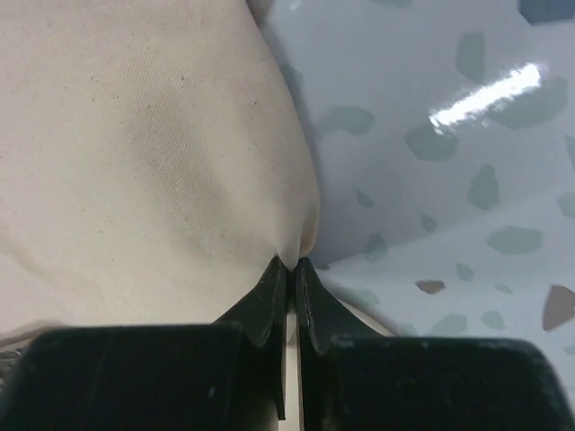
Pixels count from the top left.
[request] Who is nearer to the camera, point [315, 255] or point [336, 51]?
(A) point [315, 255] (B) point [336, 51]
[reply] (B) point [336, 51]
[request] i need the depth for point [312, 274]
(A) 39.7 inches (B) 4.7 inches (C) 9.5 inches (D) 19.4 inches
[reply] (B) 4.7 inches
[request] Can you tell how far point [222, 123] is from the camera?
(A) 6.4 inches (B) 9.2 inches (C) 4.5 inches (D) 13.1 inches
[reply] (C) 4.5 inches
